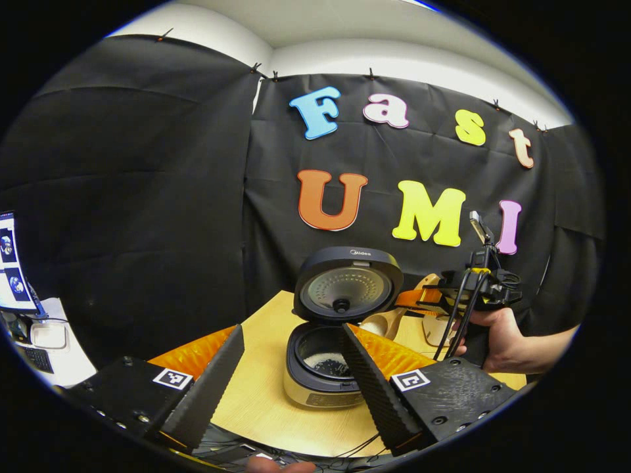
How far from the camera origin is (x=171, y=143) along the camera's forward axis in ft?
1.91

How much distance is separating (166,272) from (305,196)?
0.71 metres

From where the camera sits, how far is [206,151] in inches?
28.59

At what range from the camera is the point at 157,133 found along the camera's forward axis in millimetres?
517

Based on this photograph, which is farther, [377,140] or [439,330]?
[377,140]

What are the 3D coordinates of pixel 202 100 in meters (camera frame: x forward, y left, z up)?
(0.617, 0.468, 0.668)

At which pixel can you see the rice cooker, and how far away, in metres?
[323, 360], 0.442 metres

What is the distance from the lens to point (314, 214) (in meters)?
0.93

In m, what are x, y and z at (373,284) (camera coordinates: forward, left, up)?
(0.410, -0.121, -0.110)

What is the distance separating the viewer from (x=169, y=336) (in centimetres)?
68.1

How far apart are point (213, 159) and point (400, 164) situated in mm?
815

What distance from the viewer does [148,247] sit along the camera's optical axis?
1.966 ft

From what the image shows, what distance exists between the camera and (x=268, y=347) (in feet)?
1.69

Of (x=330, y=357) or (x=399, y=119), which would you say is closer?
(x=330, y=357)

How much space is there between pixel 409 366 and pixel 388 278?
320 millimetres

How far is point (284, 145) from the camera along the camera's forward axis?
36.11 inches

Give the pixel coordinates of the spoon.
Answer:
[382,323]

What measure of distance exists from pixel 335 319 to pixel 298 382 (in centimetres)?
21.4

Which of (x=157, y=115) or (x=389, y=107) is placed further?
(x=389, y=107)
